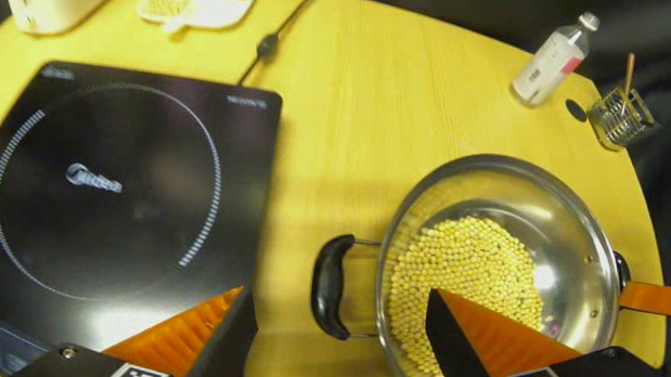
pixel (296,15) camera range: 46.9 centimeters
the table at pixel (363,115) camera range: 40.1 centimeters
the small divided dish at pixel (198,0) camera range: 42.1 centimeters
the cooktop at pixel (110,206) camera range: 22.4 centimeters
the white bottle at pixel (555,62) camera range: 40.1 centimeters
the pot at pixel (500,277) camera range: 31.6 centimeters
